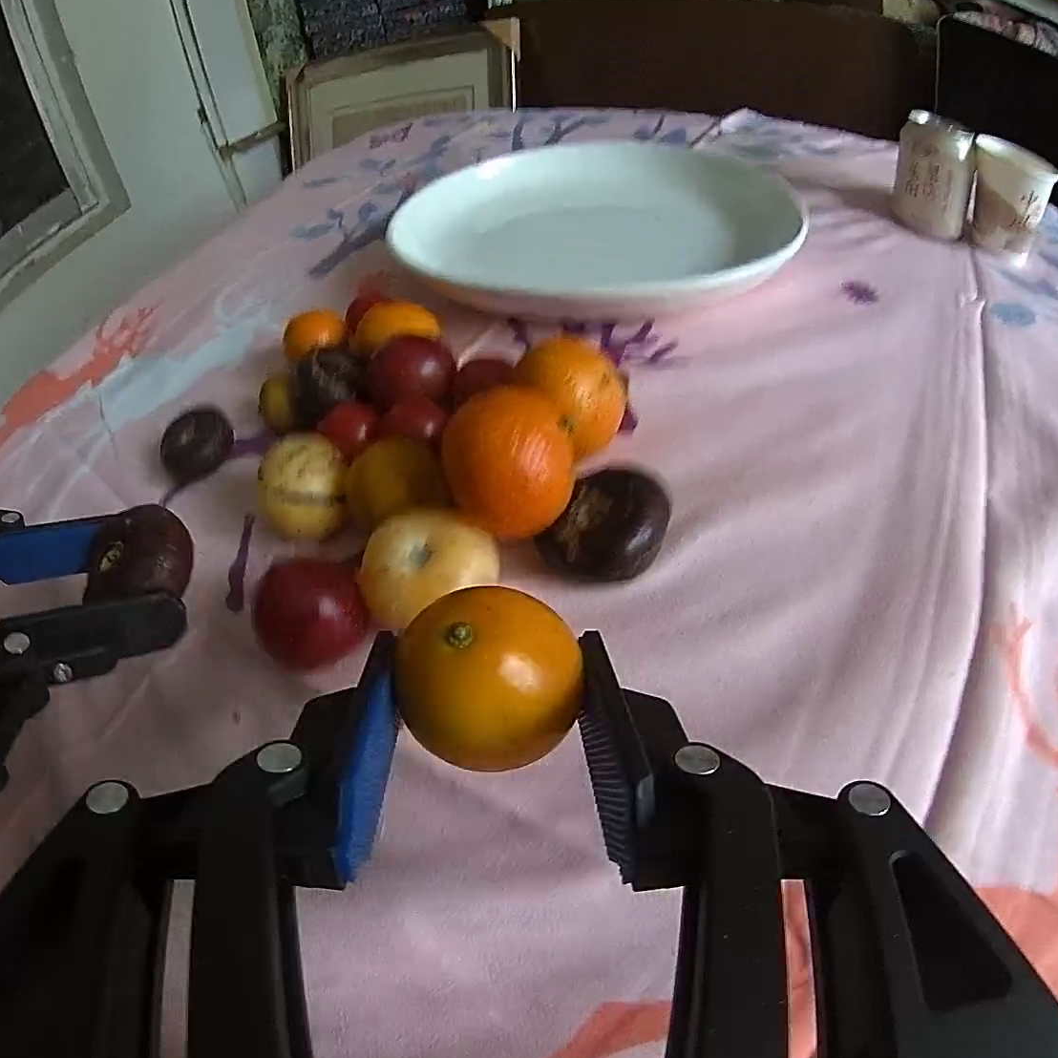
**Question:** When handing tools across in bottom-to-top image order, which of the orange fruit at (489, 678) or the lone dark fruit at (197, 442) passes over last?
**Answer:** The lone dark fruit

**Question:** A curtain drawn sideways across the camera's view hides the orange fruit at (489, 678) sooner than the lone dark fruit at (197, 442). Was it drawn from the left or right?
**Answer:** Right

